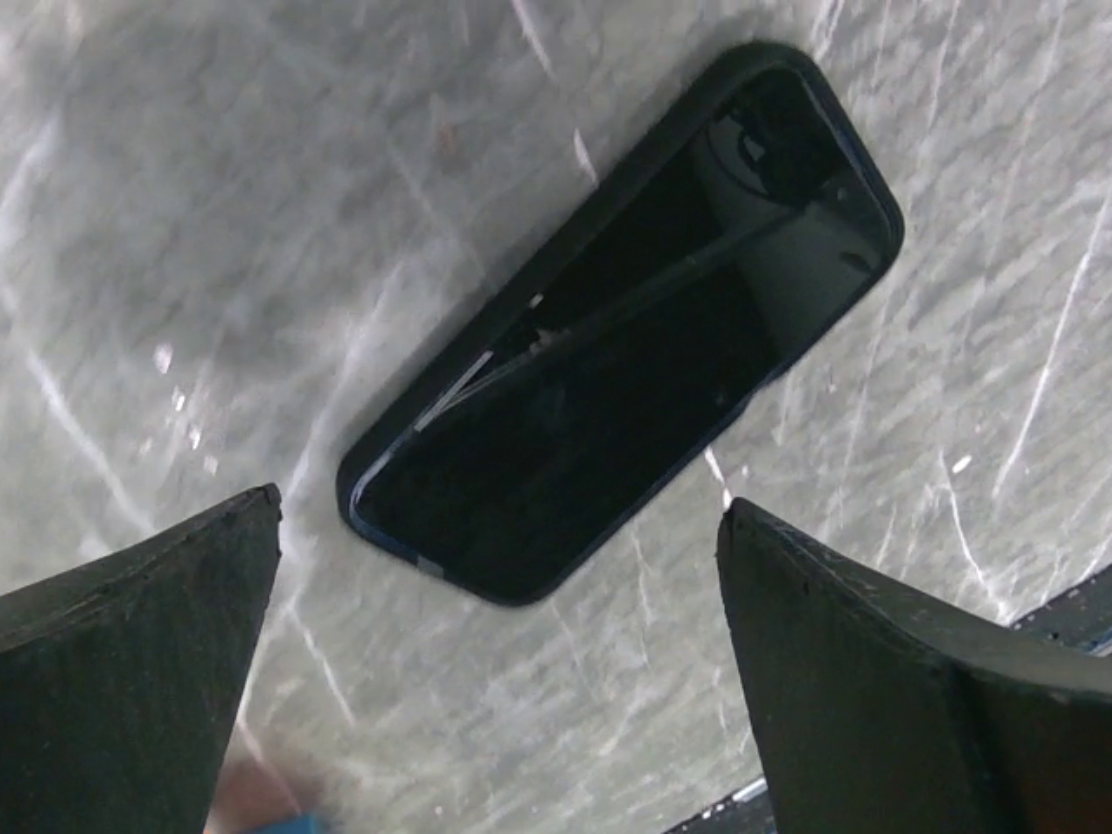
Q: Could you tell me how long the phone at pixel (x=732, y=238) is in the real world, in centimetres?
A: Roughly 15.4 cm
